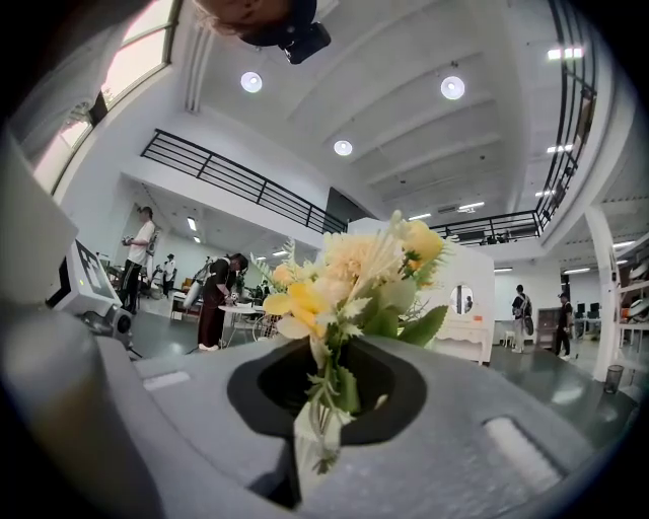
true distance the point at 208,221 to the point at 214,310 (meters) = 3.7
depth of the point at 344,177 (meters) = 5.5
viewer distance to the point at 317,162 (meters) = 4.8
